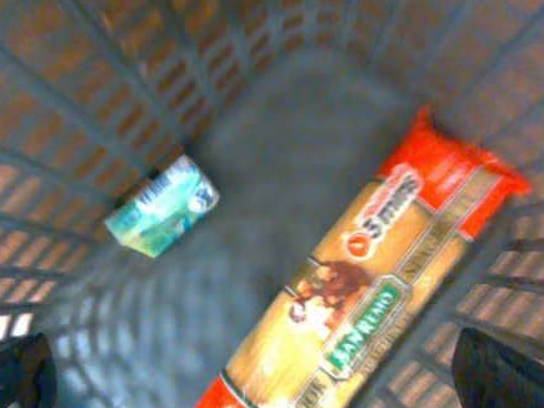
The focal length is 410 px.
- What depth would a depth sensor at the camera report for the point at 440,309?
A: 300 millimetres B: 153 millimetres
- A
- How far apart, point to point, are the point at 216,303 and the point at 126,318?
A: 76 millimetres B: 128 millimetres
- A
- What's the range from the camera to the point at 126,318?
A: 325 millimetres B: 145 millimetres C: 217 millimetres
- A
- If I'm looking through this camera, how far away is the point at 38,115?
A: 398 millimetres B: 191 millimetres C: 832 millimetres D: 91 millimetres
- B
